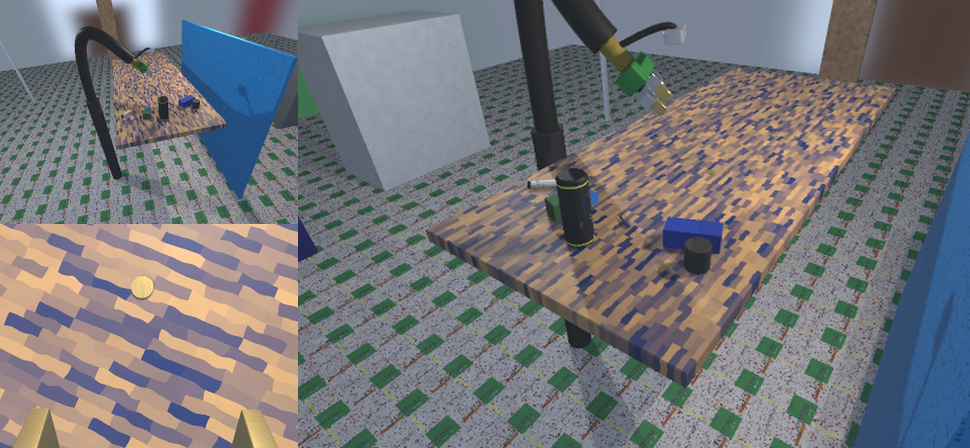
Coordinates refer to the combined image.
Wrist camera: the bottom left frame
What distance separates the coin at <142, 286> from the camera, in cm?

Its depth is about 29.0 cm.

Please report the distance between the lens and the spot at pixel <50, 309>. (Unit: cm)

Maybe 29.3 cm.

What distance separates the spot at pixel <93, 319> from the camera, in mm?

About 290 mm from the camera.

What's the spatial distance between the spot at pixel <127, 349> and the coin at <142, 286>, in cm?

I get 5.7 cm.

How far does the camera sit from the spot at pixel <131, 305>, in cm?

Roughly 29.0 cm.

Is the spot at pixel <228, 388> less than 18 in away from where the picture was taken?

Yes.

